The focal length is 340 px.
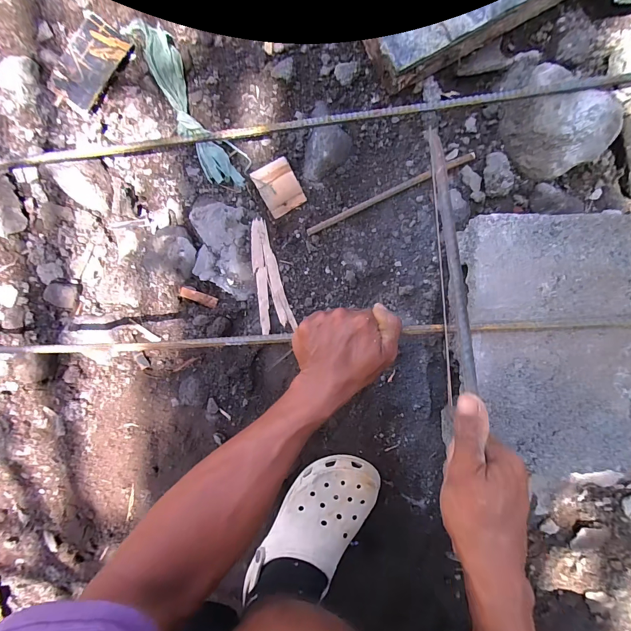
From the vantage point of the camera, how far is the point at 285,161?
490mm

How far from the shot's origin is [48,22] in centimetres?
49.0

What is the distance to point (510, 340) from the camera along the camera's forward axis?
0.363m

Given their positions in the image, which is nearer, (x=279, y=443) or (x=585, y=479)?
(x=279, y=443)

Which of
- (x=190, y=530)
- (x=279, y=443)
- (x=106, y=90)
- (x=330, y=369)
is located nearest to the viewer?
(x=190, y=530)

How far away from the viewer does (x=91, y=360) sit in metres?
0.512

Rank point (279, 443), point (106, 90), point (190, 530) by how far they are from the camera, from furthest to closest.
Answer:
point (106, 90) → point (279, 443) → point (190, 530)

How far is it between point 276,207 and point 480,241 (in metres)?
0.280

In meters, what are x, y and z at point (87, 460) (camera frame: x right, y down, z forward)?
(-0.347, 0.221, 0.516)

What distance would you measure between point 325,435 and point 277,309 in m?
0.198

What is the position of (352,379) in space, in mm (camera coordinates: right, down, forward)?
(38, 66, 352)

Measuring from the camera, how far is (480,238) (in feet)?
1.201

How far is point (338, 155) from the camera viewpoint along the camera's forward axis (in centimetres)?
48.2

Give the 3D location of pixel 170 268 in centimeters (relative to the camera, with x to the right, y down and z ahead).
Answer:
(-20.8, -6.8, 49.5)

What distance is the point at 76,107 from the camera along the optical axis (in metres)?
0.491

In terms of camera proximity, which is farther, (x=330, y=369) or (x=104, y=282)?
(x=104, y=282)

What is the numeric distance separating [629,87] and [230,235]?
0.578m

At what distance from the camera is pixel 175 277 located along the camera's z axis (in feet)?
1.644

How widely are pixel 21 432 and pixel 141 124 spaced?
0.498 m

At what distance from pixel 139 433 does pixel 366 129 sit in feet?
1.832

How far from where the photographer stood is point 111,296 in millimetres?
507

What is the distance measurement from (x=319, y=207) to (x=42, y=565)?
2.495ft

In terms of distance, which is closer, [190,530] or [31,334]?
[190,530]
